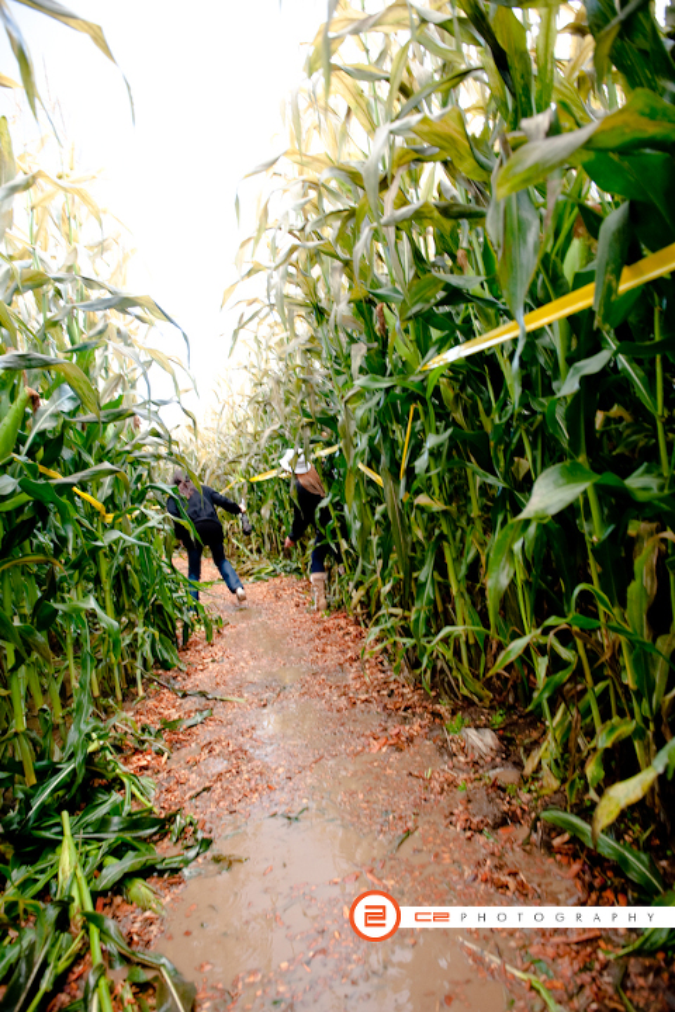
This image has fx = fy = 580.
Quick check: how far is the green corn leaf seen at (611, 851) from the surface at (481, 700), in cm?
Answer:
Approx. 97.8 centimeters
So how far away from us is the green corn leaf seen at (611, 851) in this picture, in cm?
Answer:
Approx. 199.3 centimeters
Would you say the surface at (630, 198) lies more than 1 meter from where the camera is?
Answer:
Yes
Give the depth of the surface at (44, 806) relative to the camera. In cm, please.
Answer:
Approx. 248.6 centimeters
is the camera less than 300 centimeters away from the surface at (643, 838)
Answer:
Yes
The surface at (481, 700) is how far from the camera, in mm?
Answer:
Approx. 2926 millimeters
